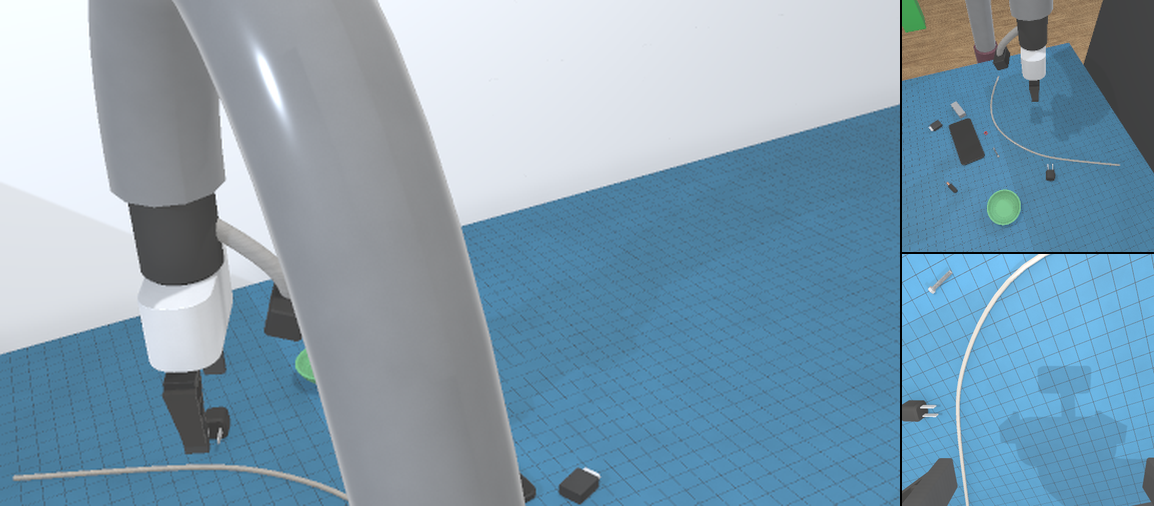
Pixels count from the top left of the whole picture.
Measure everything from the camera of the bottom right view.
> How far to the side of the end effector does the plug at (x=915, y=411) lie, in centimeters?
left by 16
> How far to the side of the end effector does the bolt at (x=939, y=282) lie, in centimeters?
left by 11
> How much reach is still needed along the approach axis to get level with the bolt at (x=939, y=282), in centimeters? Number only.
15
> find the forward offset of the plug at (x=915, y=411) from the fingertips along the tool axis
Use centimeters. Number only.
14
